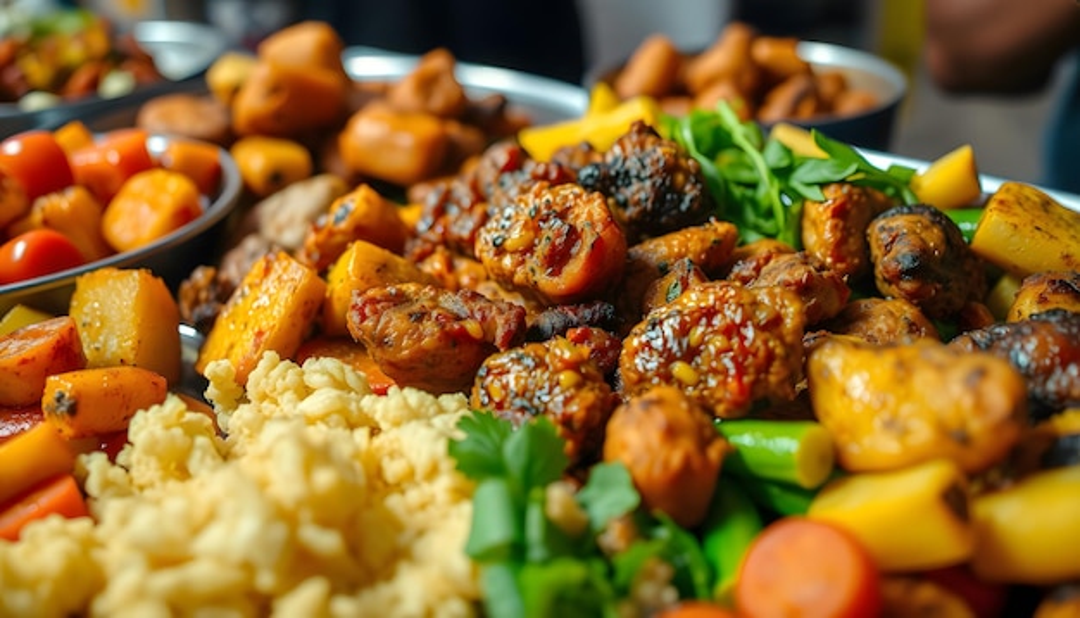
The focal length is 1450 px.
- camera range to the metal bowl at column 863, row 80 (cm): 83.2
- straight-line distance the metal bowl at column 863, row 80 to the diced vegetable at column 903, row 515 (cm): 51.8
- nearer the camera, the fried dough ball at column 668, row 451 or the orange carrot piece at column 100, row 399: fried dough ball
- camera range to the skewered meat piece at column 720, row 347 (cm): 40.8
